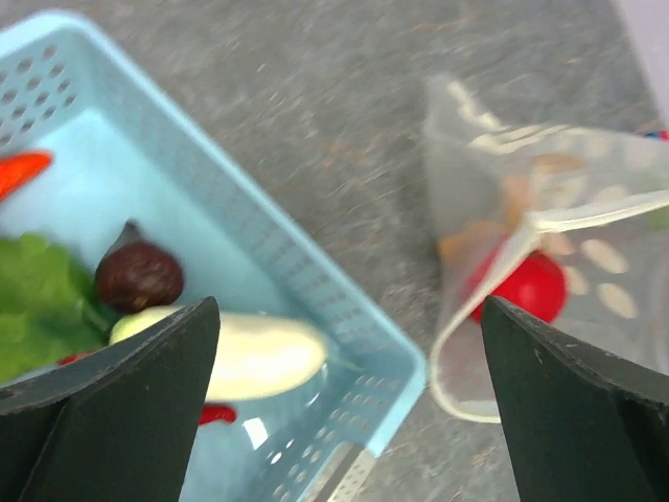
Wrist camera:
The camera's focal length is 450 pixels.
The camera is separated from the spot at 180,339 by 11.8 centimeters.
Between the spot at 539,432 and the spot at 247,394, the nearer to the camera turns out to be the spot at 539,432.
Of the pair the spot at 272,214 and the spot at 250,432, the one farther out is the spot at 250,432.
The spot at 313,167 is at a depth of 37.3 centimeters.
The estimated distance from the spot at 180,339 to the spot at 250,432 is 21.3 centimeters.
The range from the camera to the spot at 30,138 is 29.5 centimeters.
